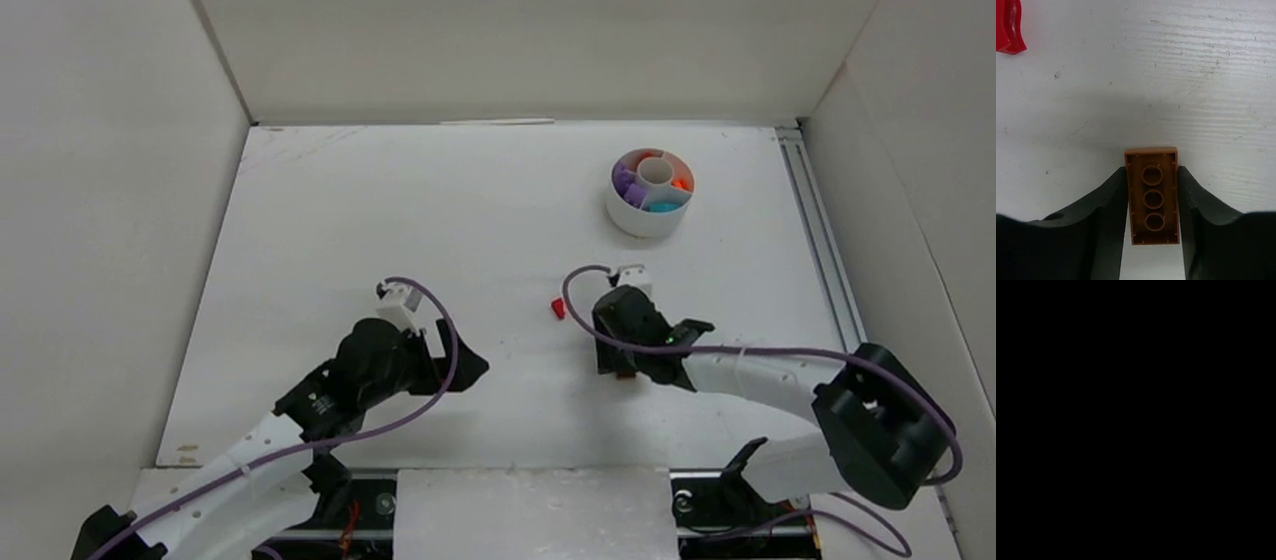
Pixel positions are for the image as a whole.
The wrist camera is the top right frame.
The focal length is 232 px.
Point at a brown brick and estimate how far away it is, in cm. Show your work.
Pixel: (1152, 195)
Endpoints: (1150, 148), (1153, 244)
Span in pixels = sqrt((1153 - 1150)^2 + (244 - 148)^2) = 96 px
Actual span: about 6.2 cm
Depth = focal length * actual span / span in pixels = 232 * 6.2 / 96 = 15.0 cm
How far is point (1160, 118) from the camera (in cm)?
14.4
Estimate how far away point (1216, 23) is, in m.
0.131
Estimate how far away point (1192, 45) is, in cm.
13.4
